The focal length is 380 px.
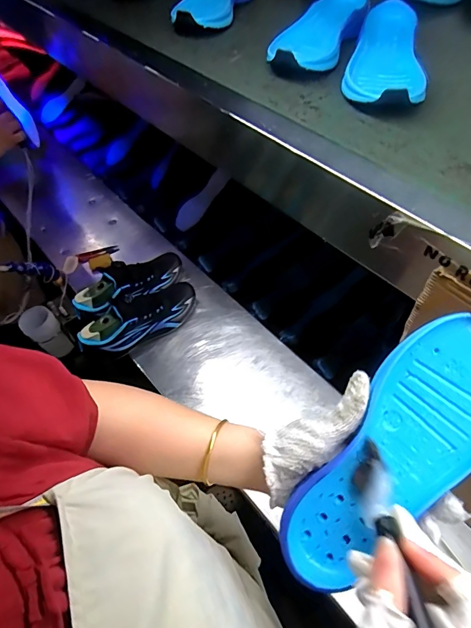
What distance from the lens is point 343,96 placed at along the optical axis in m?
0.47

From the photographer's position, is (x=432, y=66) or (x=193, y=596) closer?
(x=193, y=596)

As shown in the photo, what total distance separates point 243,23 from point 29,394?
0.67 meters

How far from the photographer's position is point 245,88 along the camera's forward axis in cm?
49.1

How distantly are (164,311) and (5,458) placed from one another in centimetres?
53.4

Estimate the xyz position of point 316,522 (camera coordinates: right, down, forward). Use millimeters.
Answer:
(65, 168, 311)

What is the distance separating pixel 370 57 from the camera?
0.49m

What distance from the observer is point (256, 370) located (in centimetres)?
72.4

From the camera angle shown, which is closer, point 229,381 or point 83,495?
point 83,495

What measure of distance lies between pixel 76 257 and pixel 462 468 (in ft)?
2.81

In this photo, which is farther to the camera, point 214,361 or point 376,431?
point 214,361

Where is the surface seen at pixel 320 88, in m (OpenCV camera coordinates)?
(0.110, -0.292, 0.485)

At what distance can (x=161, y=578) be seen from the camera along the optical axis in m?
0.21

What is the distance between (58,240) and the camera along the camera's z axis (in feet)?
3.21

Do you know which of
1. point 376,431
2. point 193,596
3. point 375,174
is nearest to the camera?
point 193,596

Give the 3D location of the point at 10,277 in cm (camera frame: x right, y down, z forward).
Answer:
(-60.9, -9.8, 103.9)

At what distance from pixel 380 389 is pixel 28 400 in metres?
0.27

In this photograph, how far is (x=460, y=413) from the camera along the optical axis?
0.971 feet

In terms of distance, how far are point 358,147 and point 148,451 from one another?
0.38 m

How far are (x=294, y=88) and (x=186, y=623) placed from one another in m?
0.54

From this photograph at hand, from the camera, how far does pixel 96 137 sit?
1286mm

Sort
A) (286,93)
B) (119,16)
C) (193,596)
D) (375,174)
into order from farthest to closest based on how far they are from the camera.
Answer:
(119,16), (286,93), (375,174), (193,596)

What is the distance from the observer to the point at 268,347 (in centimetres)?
75.6
